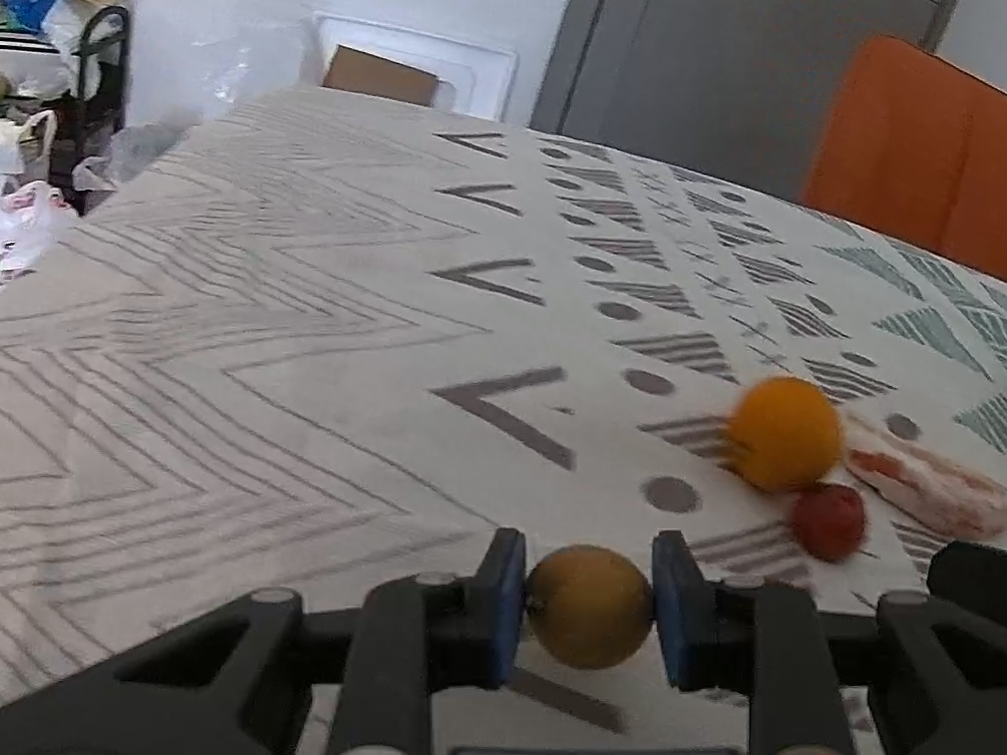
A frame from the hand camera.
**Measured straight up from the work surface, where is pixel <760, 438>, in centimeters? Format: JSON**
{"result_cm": 1.9}

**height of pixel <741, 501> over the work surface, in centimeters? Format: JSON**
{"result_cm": 0.0}

